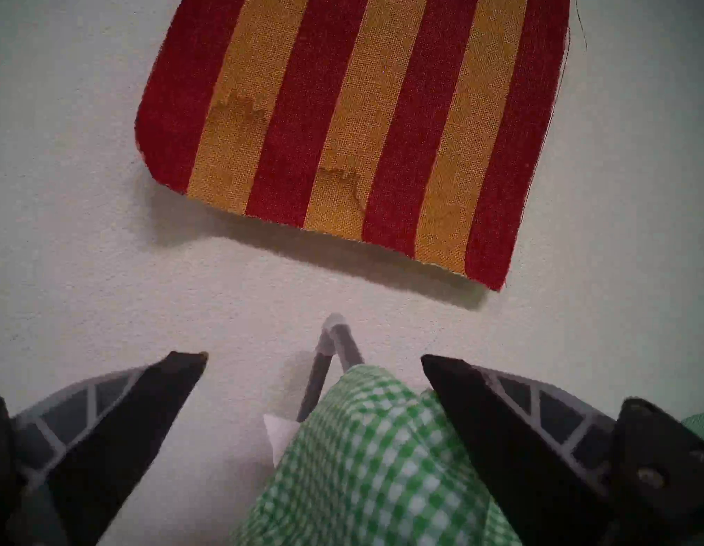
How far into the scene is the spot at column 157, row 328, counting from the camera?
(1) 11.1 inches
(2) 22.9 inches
(1) 11.1 inches
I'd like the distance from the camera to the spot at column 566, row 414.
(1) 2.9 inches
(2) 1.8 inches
(1) 2.9 inches
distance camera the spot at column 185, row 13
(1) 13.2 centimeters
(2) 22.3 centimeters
(2) 22.3 centimeters
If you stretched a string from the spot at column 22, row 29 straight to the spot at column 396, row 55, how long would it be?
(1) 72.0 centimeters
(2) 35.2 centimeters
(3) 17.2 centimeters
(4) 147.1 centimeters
(2) 35.2 centimeters
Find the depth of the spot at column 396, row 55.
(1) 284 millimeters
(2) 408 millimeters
(1) 284 millimeters
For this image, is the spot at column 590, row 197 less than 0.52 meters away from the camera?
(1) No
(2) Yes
(2) Yes
